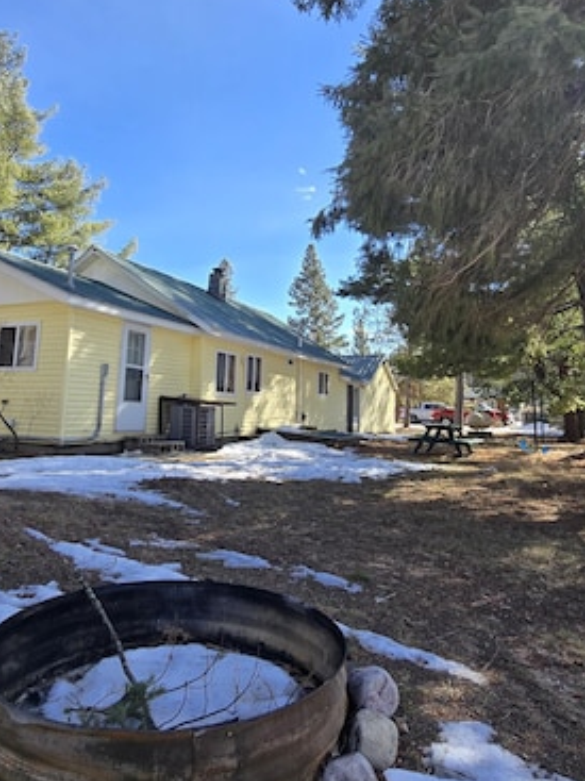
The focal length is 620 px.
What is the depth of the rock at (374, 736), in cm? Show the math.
Edges: (375, 711), (375, 768)
Real span: about 19.6 cm
Span in pixels = 768 - 711 = 57 px
Depth = focal length * real span / span in pixels = 620 * 19.6 / 57 = 213.2 cm
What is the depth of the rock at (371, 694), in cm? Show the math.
Edges: (349, 691), (399, 691)
Real span: about 19.4 cm
Span in pixels = 399 - 349 = 50 px
Depth = focal length * real span / span in pixels = 620 * 19.4 / 50 = 240.6 cm
